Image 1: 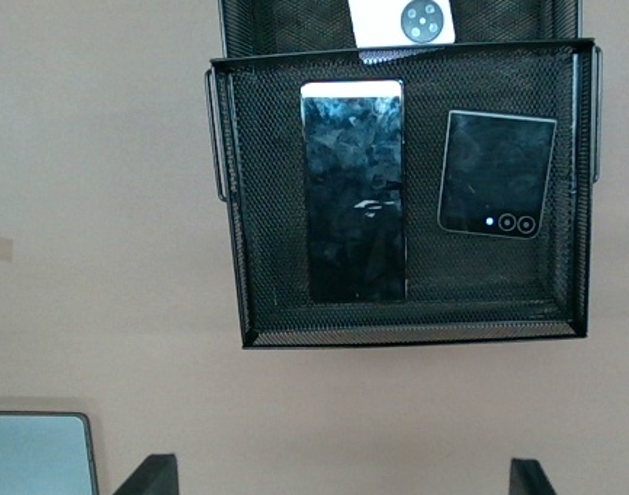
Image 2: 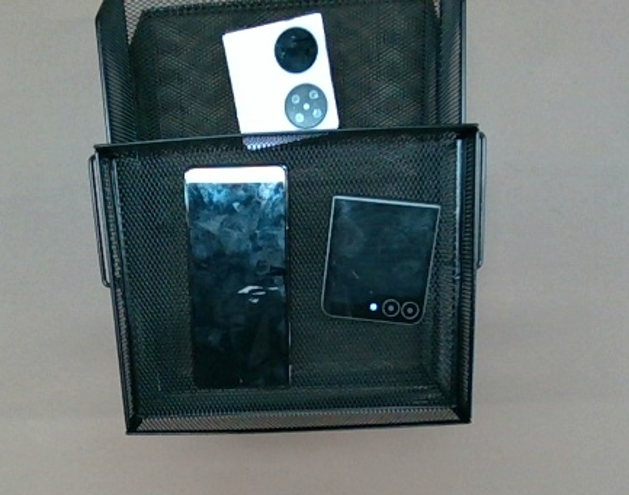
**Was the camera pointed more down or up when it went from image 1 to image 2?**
Up

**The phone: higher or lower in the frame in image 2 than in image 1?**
Lower

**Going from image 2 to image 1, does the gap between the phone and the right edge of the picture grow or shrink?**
Shrink

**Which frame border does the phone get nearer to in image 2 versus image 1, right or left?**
Left

